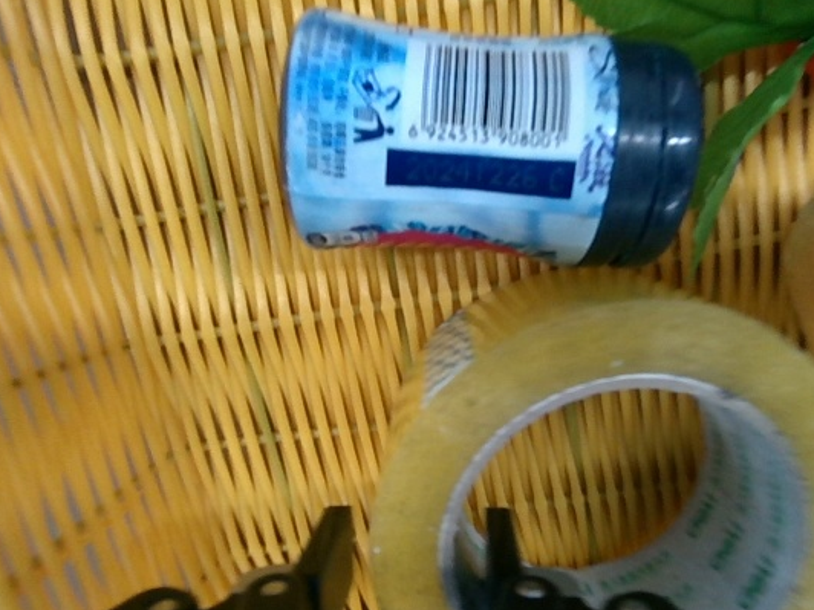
Query: Does a 2.5 in opening suffice to grasp the small blue-labelled bottle @ (484,135) across its width? Write "unknown" for anything that's not in the picture.
Result: Yes.
Query: the depth at the green leaf @ (701,5), in inches? No need to be exact. Write "unknown" for anything that's not in the picture.
Result: About 5 in.
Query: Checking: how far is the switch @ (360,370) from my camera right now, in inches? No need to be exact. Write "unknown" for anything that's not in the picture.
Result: unknown
